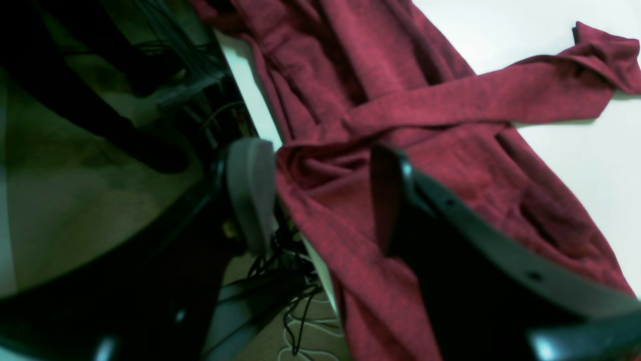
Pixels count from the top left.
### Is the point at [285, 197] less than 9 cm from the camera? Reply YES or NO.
NO.

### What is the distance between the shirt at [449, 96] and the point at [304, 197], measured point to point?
I'd say 12.7 cm.

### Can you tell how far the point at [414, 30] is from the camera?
About 21.8 cm.

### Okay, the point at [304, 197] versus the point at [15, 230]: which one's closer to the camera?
The point at [304, 197] is closer to the camera.

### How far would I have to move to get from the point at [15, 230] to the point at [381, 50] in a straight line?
About 154.8 cm apart.

